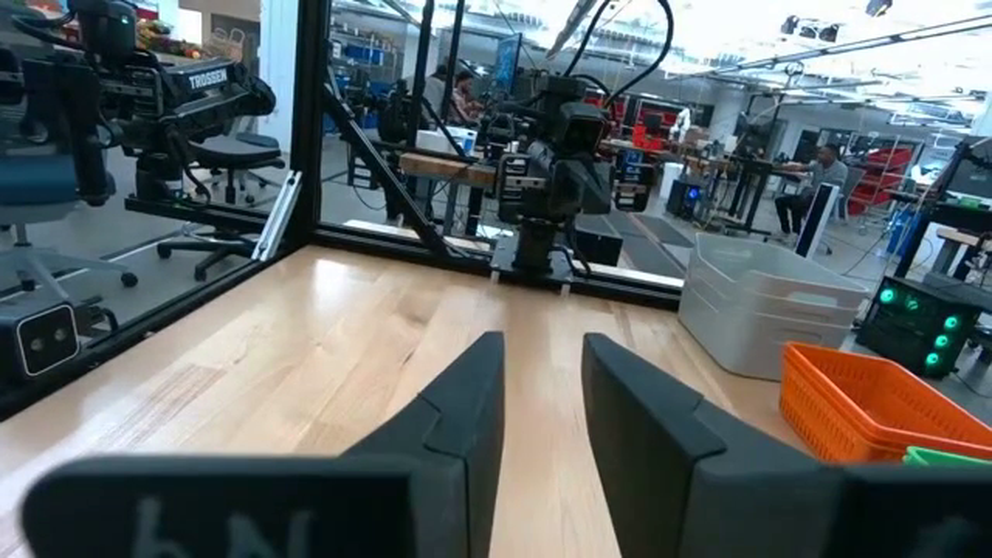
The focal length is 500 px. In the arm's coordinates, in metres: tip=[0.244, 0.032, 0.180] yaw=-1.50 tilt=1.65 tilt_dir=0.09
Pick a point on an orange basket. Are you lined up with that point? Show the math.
Orange basket: at (845, 417)
Going straight down, the gripper lands: below the image
Gap right in the image: about 0.311 m
Gap up in the image: about 0.278 m
Image right, in the arm's axes = (cos(yaw), sin(yaw)) = (cos(-1.50), sin(-1.50)) = (0.071, -0.997)
Image up, in the arm's axes = (-sin(yaw), cos(yaw)) = (0.997, 0.071)
Move = gap right * image right + gap up * image up = 0.311 * (0.071, -0.997) + 0.278 * (0.997, 0.071) = (0.299, -0.290) m
Goal = tip + move = (0.244, 0.032) + (0.299, -0.290) = (0.543, -0.258) m
Distance to move = sqrt(0.299^2 + (-0.290)^2) = 0.417 m
Lined up (within 0.02 m)? 0.417 >= 0.02, so no
